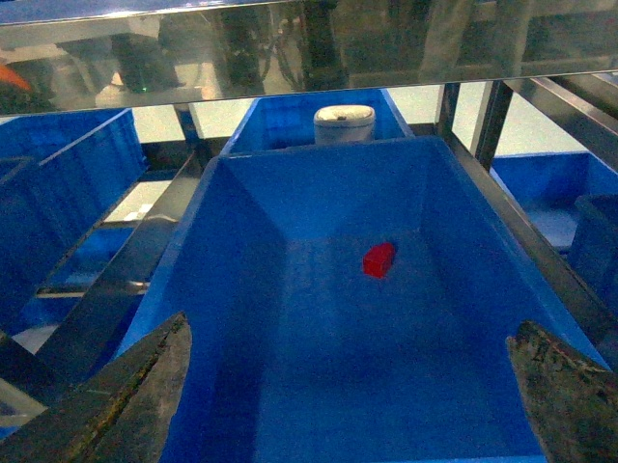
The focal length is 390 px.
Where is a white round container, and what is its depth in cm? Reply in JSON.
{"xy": [345, 124], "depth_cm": 81.1}
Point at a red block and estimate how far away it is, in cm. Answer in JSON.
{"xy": [379, 260], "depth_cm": 58.2}
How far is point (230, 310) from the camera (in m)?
0.549
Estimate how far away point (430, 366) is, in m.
0.462
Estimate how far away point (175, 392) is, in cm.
9.0
